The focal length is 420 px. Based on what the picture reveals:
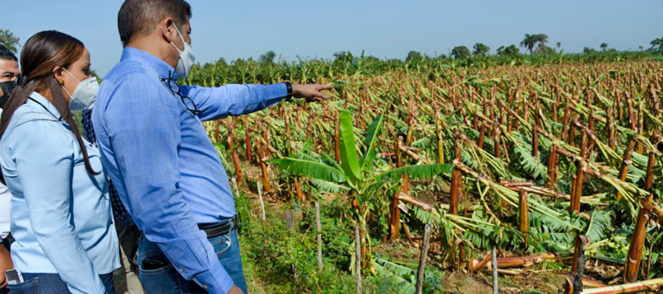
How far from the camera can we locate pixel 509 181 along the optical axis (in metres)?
4.00

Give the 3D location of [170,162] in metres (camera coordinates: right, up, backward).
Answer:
(-0.50, -0.05, -1.31)

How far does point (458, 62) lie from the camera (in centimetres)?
2170

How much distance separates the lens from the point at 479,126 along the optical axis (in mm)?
7668

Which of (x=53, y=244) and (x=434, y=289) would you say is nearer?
(x=53, y=244)

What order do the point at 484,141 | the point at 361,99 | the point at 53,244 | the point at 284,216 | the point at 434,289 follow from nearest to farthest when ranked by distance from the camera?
the point at 53,244 → the point at 434,289 → the point at 284,216 → the point at 484,141 → the point at 361,99

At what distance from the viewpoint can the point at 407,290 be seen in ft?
11.0

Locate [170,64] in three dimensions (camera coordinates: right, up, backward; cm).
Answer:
(-60, 31, -158)

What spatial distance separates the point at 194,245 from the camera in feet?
4.44

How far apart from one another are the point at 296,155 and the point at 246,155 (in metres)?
3.46

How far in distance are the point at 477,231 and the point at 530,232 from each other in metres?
0.47

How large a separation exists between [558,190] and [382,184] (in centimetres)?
281

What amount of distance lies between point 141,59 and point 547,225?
3.88m

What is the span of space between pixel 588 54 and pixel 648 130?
99.7 ft

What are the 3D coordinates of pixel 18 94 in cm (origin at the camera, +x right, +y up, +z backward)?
(-123, 21, -166)

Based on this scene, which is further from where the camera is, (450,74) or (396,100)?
(450,74)

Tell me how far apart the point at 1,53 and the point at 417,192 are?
417cm

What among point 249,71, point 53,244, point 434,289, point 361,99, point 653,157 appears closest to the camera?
point 53,244

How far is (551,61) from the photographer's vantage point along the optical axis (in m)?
26.8

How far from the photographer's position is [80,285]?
166 centimetres

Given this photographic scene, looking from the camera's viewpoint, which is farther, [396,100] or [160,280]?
[396,100]

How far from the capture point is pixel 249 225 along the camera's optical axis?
186 inches

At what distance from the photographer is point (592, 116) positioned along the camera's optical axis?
21.9 feet
